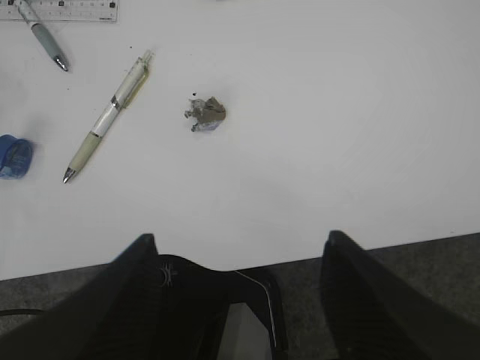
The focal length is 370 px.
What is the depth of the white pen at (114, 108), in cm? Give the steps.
Actual size ≈ 15.1 cm
Edge pixels: (65, 182), (151, 53)
Size in pixels = √((151 − 65)² + (182 − 53)²) = 155 px
Depth = focal length × actual size / size in pixels = 370 × 15.1 / 155 = 36.0 cm
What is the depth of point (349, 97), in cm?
34.7
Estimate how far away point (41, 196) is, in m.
0.366
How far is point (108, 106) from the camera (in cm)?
35.7
